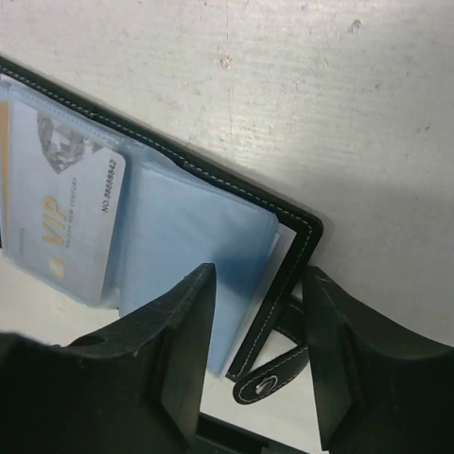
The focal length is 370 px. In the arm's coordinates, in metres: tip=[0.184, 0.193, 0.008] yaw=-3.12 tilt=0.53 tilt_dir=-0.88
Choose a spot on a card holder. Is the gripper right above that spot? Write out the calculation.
Card holder: at (233, 221)
Where the gripper would land: (258, 272)
Offset right in the image ≈ -0.010 m
Offset up in the image ≈ 0.022 m
Image right, in the arm's axes = (cos(yaw), sin(yaw)) = (cos(-3.12), sin(-3.12)) = (-1.000, -0.022)
Image up, in the arm's axes = (-sin(yaw), cos(yaw)) = (0.022, -1.000)
Move = offset right * image right + offset up * image up = -0.010 * (-1.000, -0.022) + 0.022 * (0.022, -1.000) = (0.010, -0.022) m
New position = tip + move = (0.184, 0.193) + (0.010, -0.022) = (0.194, 0.171) m
Distance to move = sqrt(0.010^2 + (-0.022)^2) = 0.024 m
Lined up (within 0.02 m)? 0.024 >= 0.02, so no
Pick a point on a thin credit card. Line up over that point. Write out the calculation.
Thin credit card: at (62, 188)
Where the gripper would land: (258, 272)
Offset right in the image ≈ -0.086 m
Offset up in the image ≈ 0.027 m
Image right, in the arm's axes = (cos(yaw), sin(yaw)) = (cos(-3.12), sin(-3.12)) = (-1.000, -0.022)
Image up, in the arm's axes = (-sin(yaw), cos(yaw)) = (0.022, -1.000)
Move = offset right * image right + offset up * image up = -0.086 * (-1.000, -0.022) + 0.027 * (0.022, -1.000) = (0.087, -0.025) m
New position = tip + move = (0.184, 0.193) + (0.087, -0.025) = (0.271, 0.168) m
Distance to move = sqrt(0.087^2 + (-0.025)^2) = 0.091 m
Lined up before moving (within 0.02 m)? 0.091 >= 0.02, so no
